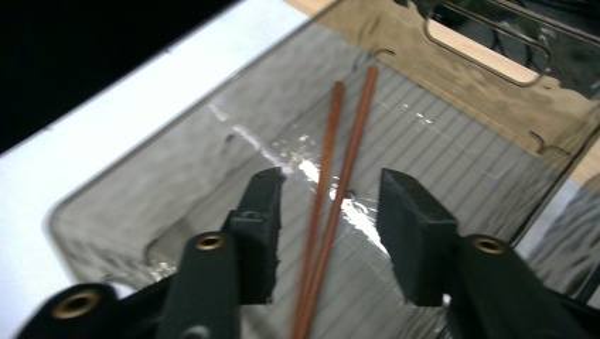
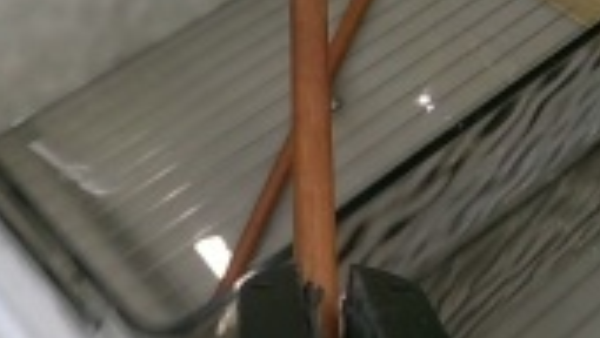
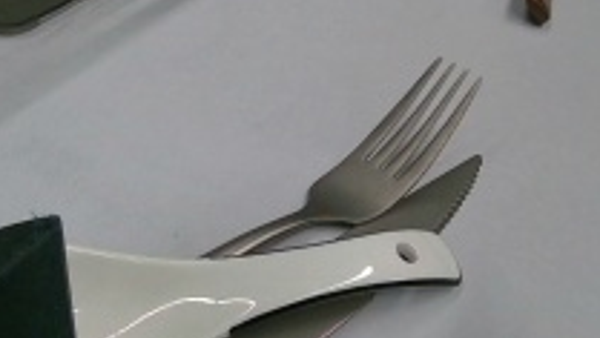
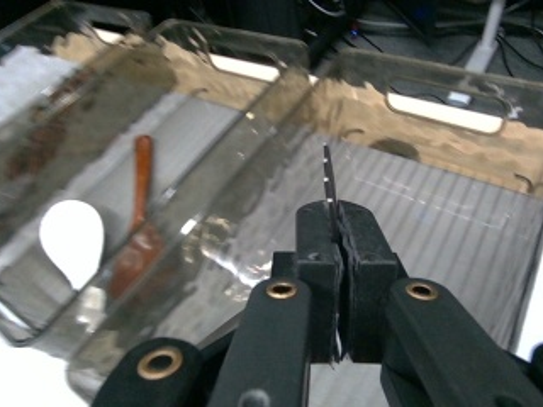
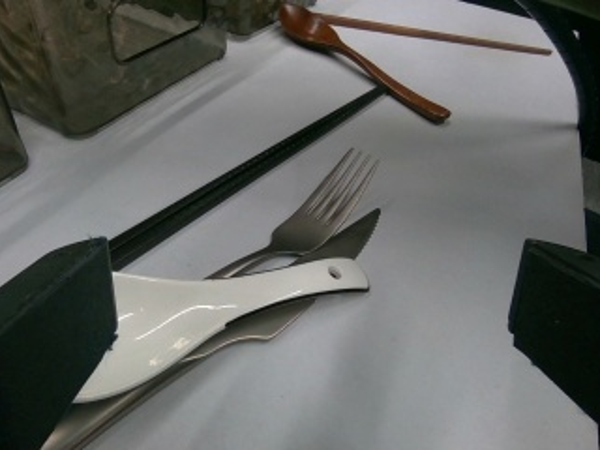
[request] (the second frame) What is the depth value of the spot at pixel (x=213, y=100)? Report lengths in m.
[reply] 0.303 metres, roughly.
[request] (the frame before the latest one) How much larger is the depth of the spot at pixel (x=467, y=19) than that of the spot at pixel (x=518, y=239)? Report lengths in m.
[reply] 1.240 metres more distance.
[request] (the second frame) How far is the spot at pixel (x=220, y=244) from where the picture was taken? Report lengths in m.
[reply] About 0.261 metres from the camera.
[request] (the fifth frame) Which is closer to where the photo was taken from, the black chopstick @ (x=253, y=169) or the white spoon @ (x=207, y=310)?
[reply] It's the white spoon.
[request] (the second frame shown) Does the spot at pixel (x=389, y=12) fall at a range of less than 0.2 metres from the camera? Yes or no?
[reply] No.
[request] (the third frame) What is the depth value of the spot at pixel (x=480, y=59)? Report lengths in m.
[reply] The camera is 0.247 metres from the spot at pixel (x=480, y=59).
